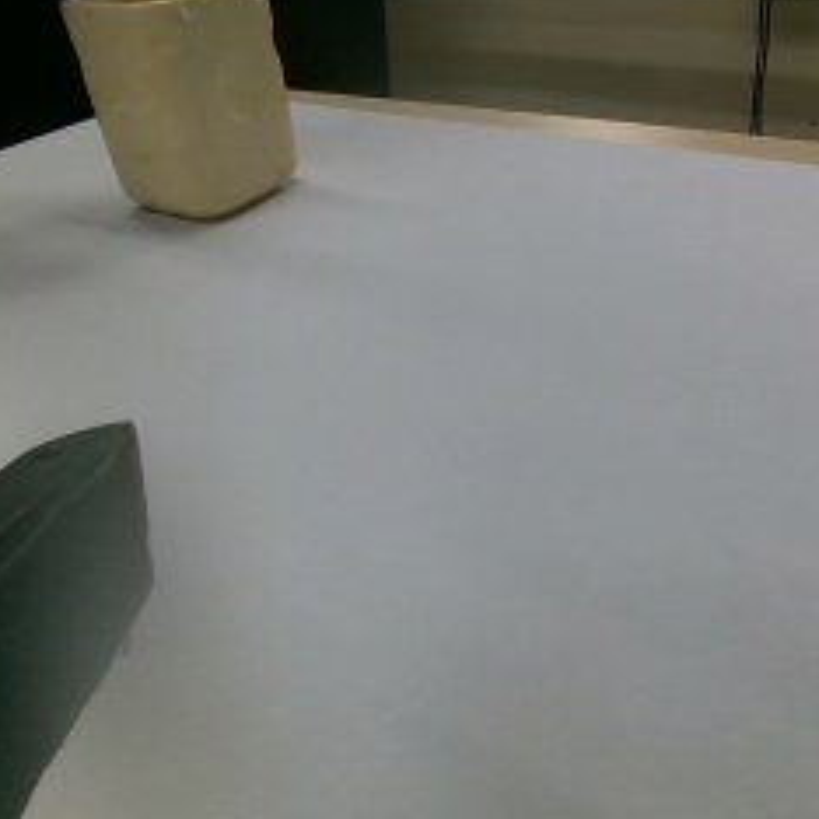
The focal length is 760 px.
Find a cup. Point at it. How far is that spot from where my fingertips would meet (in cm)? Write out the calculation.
Where the fingertips would meet: pixel (503, 442), depth: about 11.2 cm
Cup: pixel (173, 36), depth: about 35.2 cm
Forward = object depth - fingertip depth = 35.2 - 11.2 = 24.0 cm
Right of the fingertips: about -13.4 cm
Down from the fingertips: about -17.4 cm
Straight-line distance = sqrt(forward^2 + right^2 + down^2) = sqrt(24.0^2 + (-13.4)^2 + (-17.4)^2) = 32.5 cm
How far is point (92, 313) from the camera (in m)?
0.333
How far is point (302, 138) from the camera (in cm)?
51.6
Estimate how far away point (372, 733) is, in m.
0.161
